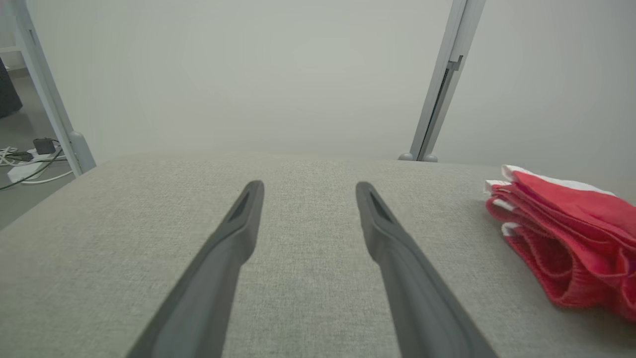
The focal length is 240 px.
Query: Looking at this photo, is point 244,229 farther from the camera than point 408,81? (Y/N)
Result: N
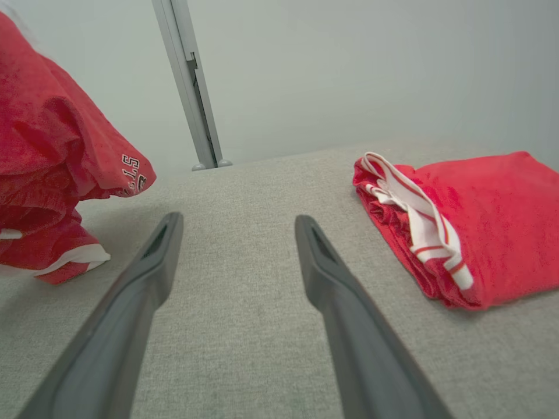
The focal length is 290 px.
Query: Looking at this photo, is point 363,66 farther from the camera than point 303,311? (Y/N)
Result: Y
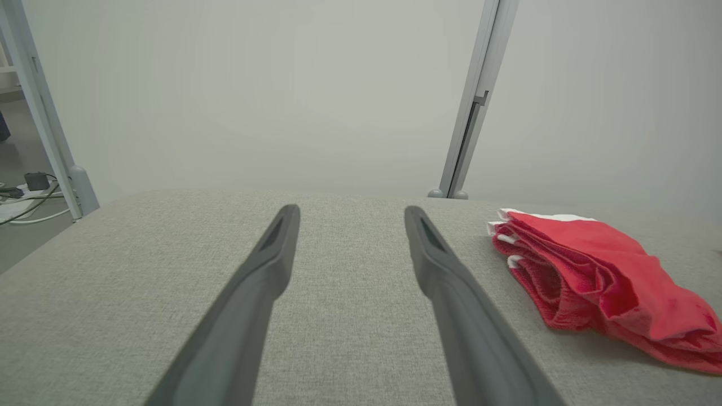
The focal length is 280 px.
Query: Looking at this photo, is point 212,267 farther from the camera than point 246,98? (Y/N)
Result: N
